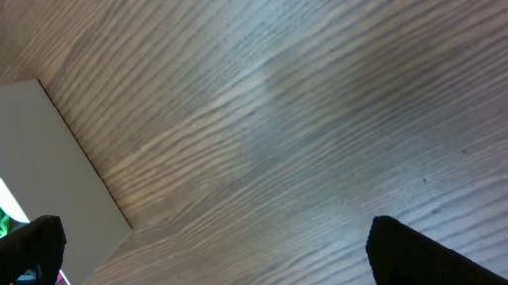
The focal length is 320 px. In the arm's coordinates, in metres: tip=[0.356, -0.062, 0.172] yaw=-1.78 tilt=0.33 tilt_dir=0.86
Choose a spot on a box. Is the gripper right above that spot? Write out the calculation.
Box: at (43, 178)
Going straight down, the gripper lands at: (276, 103)
Offset right in the picture ≈ -0.192 m
Offset up in the picture ≈ -0.070 m
Picture right, in the arm's axes = (cos(yaw), sin(yaw)) = (cos(-1.78), sin(-1.78)) = (-0.208, -0.978)
Picture up, in the arm's axes = (-sin(yaw), cos(yaw)) = (0.978, -0.208)
Move = offset right × picture right + offset up × picture up = -0.192 × (-0.208, -0.978) + (-0.070) × (0.978, -0.208) = (-0.029, 0.202) m
Goal = tip + move = (0.356, -0.062) + (-0.029, 0.202) = (0.327, 0.140) m
Distance to move = √((-0.029)² + 0.202²) = 0.204 m
Lined up (within 0.02 m)? 0.204 ≥ 0.02, so no
